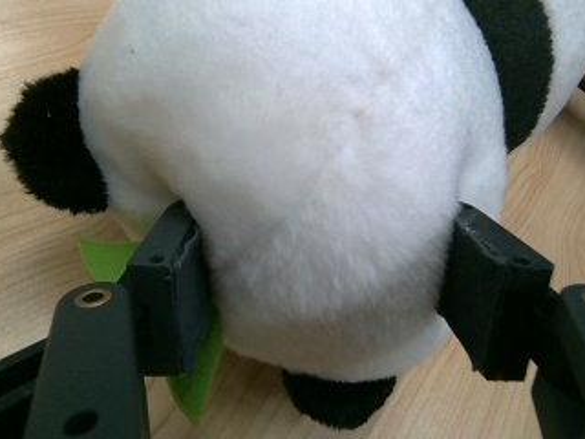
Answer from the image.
Q: Sweeping the black ear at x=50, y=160 closer to the plush panda: fingers go on which side of the black ear, left or right, in the camera view?
A: left
Q: Suppose the robot spins its wrist half a turn around the camera's viewing axis. Would the black ear then appear left or right of the plush panda?
A: right
